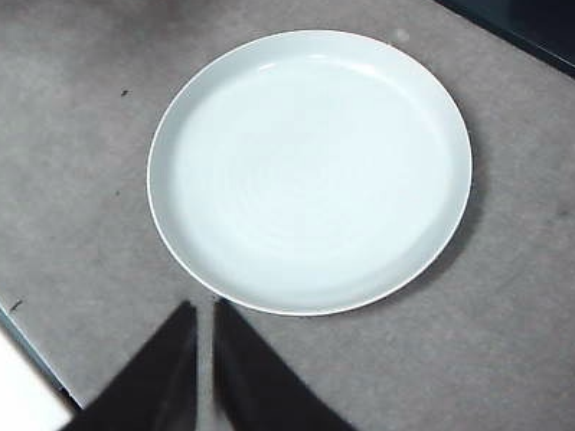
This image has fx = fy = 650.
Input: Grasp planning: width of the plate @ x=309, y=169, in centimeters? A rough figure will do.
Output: 19 centimeters.
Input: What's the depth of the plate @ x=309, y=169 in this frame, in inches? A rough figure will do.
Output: 15 inches.
